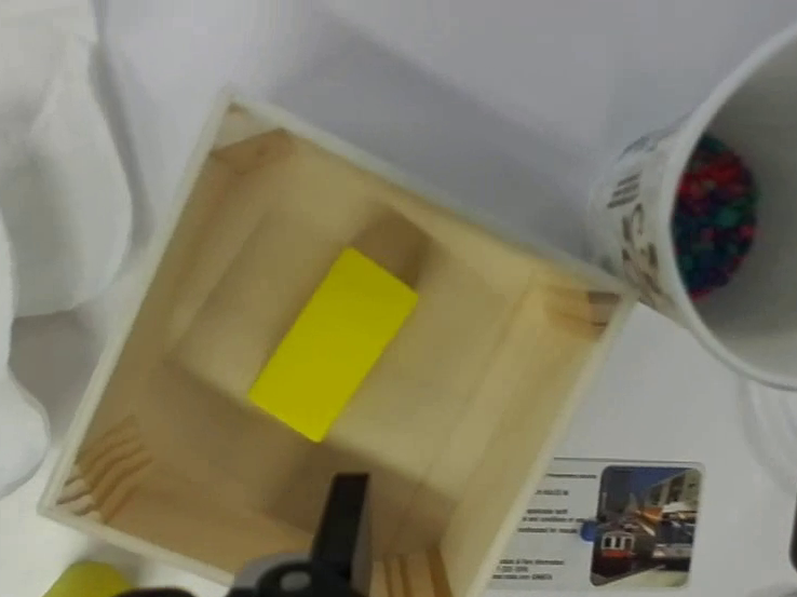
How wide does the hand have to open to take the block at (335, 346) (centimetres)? Probably around 2.9cm.
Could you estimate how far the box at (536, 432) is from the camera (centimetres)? Somewhere near 25.2cm.
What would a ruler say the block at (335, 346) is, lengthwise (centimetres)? Maybe 6.1cm.
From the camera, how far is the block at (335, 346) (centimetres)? Roughly 25.7cm from the viewpoint.
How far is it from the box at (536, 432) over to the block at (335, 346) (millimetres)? 71mm
